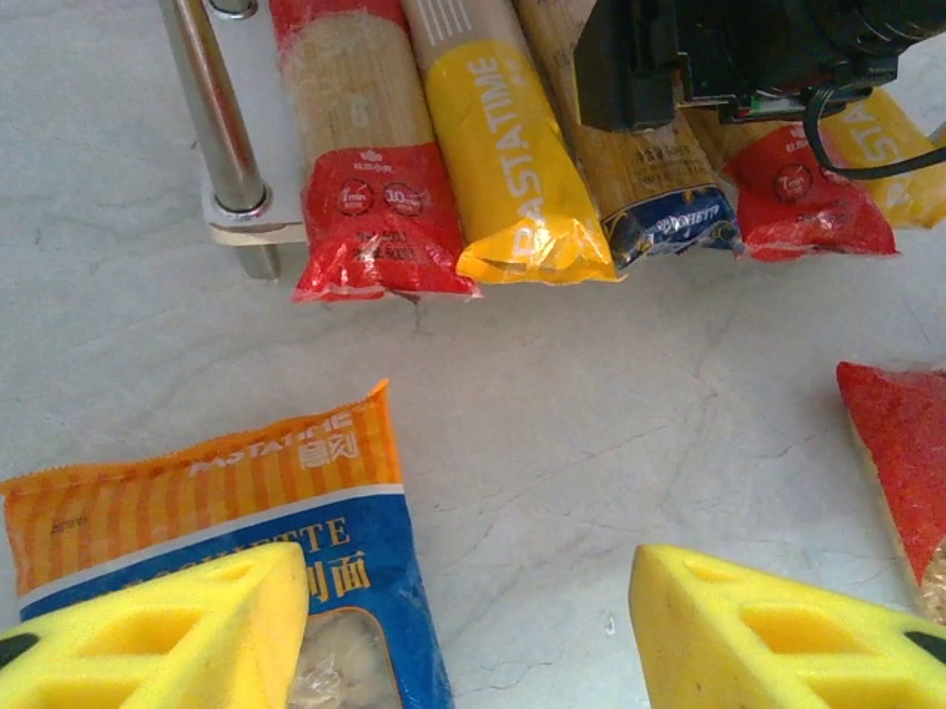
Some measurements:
Do the jaws appear to the right of the yellow pack at x=872, y=133?
=> No.
What horizontal direction, left or right, takes the red pack at x=379, y=207 to the yellow pasta box at x=526, y=207 in this picture?
=> Right.
